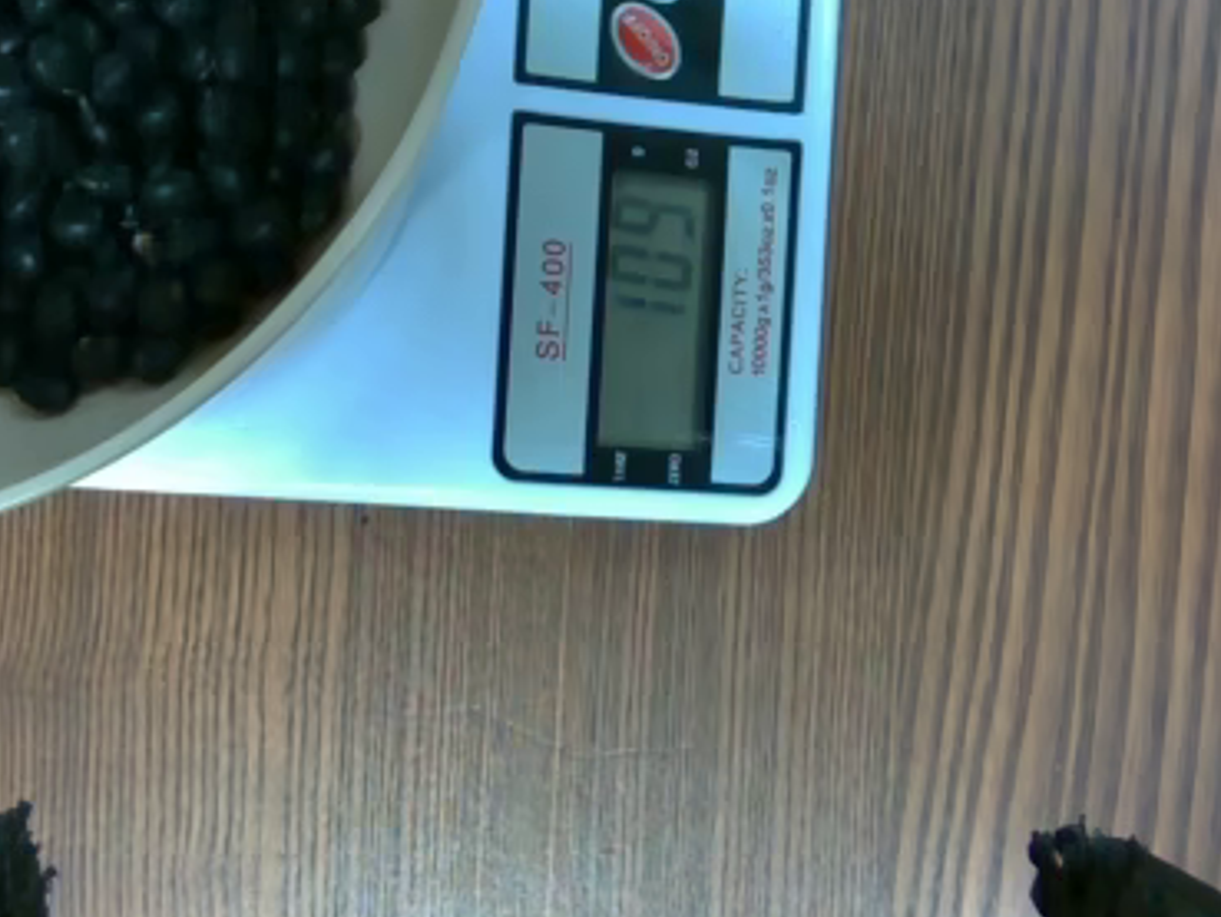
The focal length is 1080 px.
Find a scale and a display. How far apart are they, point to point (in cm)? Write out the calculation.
Scale: at (560, 365), depth: about 20.0 cm
Display: at (650, 415), depth: about 20.3 cm
Gap in the image plane: about 1.9 cm
Depth gap = 20.3 - 20.0 = 0.3 cm
Distance = sqrt(gap in the image plane^2 + depth gap^2) = sqrt(1.9^2 + 0.3^2) = 1.9 cm
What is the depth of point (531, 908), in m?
0.224
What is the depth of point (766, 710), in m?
0.224
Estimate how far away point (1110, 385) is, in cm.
22.3
